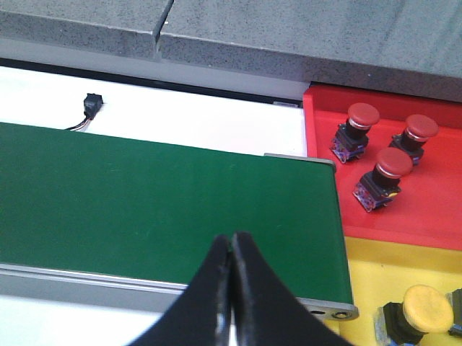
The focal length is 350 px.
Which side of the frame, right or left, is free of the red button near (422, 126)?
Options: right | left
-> left
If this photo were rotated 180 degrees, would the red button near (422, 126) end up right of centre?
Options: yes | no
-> no
